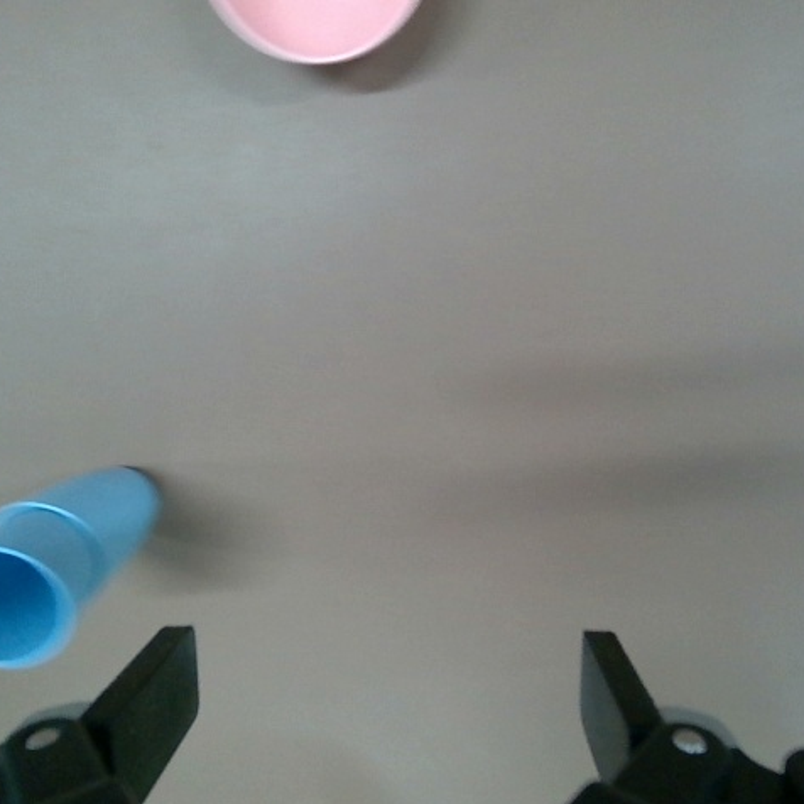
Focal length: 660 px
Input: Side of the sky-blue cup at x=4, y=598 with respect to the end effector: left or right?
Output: Left.
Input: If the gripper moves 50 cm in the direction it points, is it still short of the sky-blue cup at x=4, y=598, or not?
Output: No.
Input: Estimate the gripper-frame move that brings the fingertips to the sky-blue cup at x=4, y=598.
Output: Left by 25.3 cm, down by 8.4 cm, forward by 22.8 cm.
